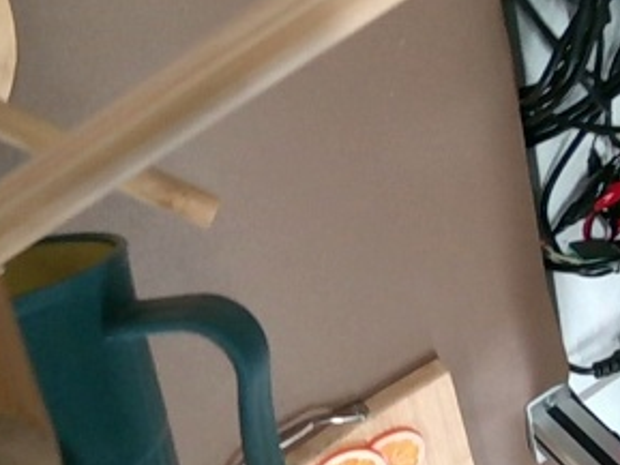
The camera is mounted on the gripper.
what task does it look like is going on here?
Looks like a mug is being hung on or taken off a wooden rack, though one frame doesn't show which.
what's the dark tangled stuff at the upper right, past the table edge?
a bunch of black cables
Which lies at the greater depth: the cup seen at <76, 429> or the surface at <571, 5>?
the surface at <571, 5>
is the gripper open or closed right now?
Can't tell, no gripper fingers are clearly visible in this frame.
